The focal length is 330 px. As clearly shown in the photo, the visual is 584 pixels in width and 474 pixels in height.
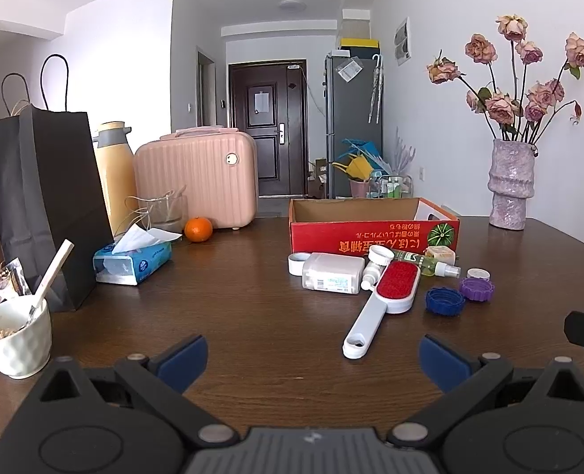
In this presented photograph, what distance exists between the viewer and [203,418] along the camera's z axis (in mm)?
63

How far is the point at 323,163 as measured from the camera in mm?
4235

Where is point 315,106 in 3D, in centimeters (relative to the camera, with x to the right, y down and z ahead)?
(33.1, -195.1, 468.2)

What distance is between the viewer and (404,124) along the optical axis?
2423mm

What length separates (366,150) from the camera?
109.16 inches

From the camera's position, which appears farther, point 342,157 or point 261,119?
point 261,119

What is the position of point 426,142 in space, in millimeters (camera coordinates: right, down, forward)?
(855, -622, 1970)

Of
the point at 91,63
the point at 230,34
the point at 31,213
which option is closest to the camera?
the point at 31,213

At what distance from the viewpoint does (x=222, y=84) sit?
14.478 ft

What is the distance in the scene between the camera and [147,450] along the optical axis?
0.160 ft

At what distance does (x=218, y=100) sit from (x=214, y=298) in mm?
4336

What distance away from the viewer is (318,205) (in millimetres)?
799

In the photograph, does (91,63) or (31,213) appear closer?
(31,213)

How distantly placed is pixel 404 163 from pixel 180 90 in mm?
2215

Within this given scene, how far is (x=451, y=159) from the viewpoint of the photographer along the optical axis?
161.1 centimetres

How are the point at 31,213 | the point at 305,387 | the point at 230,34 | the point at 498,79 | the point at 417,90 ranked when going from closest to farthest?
1. the point at 305,387
2. the point at 31,213
3. the point at 498,79
4. the point at 417,90
5. the point at 230,34

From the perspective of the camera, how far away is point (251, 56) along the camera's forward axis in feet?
14.618

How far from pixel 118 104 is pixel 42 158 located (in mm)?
2855

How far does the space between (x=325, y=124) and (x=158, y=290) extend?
4652 millimetres

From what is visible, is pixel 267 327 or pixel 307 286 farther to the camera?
pixel 307 286

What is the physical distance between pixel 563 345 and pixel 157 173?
850mm

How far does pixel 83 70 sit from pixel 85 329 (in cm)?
335.9

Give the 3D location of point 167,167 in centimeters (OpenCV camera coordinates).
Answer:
(-29.7, -16.8, 74.6)
